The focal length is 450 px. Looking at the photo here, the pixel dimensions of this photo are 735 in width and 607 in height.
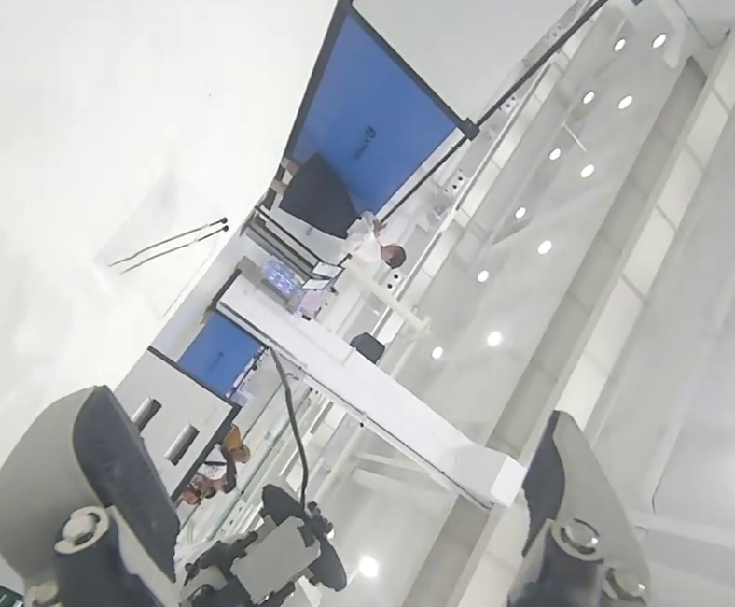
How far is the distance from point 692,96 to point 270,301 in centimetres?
427.5

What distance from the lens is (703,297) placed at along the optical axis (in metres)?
3.36

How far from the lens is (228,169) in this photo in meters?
0.50

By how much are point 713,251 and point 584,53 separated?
9.722 feet

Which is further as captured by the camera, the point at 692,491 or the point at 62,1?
the point at 692,491

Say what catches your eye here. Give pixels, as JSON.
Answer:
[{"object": "tie", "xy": [297, 441]}]

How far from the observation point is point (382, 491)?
3757 mm

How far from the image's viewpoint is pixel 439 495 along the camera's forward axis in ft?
10.74

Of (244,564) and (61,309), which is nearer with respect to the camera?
(244,564)

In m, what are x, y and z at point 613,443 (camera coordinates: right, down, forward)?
(1.809, 1.020, 3.158)

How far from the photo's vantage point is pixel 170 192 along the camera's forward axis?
0.38 meters

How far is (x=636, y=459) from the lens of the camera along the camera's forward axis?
2980 millimetres

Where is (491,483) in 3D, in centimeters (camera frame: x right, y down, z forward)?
(82.0, 117.4, 273.5)

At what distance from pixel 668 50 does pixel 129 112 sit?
544.3 cm

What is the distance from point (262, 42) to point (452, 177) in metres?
4.99

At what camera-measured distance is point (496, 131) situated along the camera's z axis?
5364 millimetres

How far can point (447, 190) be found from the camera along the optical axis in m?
5.11

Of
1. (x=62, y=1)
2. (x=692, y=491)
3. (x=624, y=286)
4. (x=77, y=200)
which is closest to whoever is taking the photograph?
(x=62, y=1)
